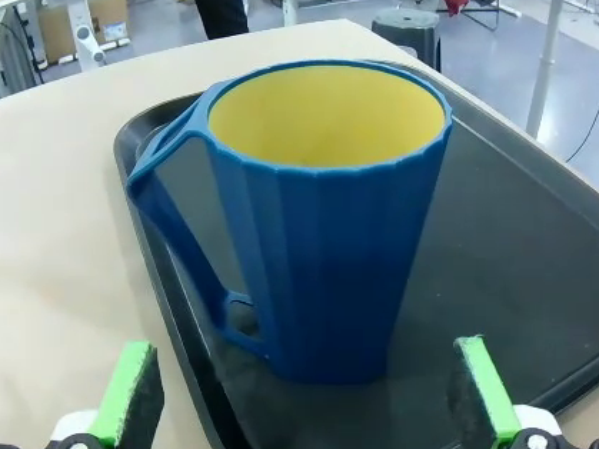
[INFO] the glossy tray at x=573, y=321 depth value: 9.1 in
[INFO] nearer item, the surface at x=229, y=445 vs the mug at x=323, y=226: The mug at x=323, y=226
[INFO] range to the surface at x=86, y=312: 10.1 in
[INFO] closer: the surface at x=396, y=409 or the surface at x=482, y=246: The surface at x=396, y=409
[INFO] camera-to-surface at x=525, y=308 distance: 9.5 in
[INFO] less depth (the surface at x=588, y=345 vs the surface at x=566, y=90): The surface at x=588, y=345
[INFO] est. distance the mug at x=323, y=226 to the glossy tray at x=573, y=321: 6.4 in
